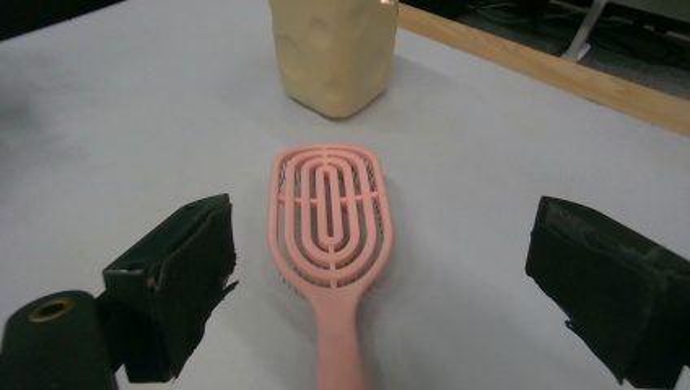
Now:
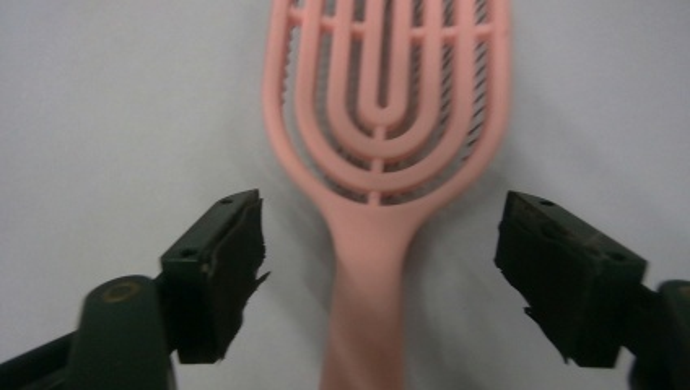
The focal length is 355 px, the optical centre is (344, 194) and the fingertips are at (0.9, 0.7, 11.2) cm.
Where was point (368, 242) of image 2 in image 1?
[333, 310]
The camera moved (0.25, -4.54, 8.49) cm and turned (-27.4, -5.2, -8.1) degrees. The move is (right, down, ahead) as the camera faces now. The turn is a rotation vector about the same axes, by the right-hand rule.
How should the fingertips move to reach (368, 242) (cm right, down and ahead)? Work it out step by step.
Same point in image 1: (333, 310)
Lens distortion: small
With the camera's turn undone = (333, 310) rotated by (27.4, 5.2, 8.1) degrees = (362, 136)
Parallax in y = 136 - 242 = -106 px
Pixels from centre = 136 - 194 = -58 px
Depth = (focal length * move down - pixels from centre * move ahead) / parallax = (355 * (-4.54) - (-58) * 8.49) / (-106) = (-1611.7 - (-492.42)) / (-106) = -1119.28 / (-106) = 10.6 cm
Right of the camera = (x - centre x) * depth / focal length = (368 - 344) * 10.6 / 355 = 0.7 cm
Down from the camera = (y - centre y) * depth / focal length = (242 - 194) * 10.6 / 355 = 1.4 cm
From the fingertips = (right, down, depth) - fingertips = (0.7, 1.4, 10.6) - (0.9, 0.7, 11.2) = (-0.2, 0.7, -0.6) cm
Would the fingertips close on that exact spot? yes
